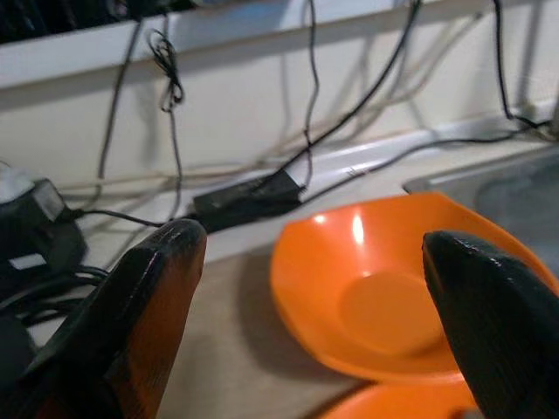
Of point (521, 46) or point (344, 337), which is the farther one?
point (521, 46)

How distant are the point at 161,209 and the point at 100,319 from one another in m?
0.415

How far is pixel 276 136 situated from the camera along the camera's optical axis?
46.4cm

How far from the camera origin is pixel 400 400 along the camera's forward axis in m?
0.220

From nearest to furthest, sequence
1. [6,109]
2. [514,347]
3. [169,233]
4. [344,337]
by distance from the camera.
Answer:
[514,347], [169,233], [344,337], [6,109]

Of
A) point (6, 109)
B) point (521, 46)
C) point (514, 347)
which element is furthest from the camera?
point (521, 46)

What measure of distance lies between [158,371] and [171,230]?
0.033m

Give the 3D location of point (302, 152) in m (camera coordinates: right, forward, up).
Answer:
(0.025, 0.428, 0.071)

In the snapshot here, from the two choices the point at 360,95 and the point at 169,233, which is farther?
the point at 360,95

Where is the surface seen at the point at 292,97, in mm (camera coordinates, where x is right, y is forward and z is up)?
(13, 443, 143)

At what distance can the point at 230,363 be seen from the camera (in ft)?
0.908

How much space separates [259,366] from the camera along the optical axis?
27.0 centimetres

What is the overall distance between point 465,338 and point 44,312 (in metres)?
0.388

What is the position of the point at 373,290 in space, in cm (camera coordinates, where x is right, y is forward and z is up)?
(8.1, 31.4, -7.0)

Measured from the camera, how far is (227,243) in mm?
415

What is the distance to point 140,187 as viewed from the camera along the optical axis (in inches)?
17.71

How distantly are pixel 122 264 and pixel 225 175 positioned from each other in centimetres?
39.3

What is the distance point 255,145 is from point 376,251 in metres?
0.217

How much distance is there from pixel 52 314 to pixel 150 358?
34.7 cm

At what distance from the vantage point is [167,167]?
453mm

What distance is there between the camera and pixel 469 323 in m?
0.076

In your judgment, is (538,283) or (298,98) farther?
(298,98)

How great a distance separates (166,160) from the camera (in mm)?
448
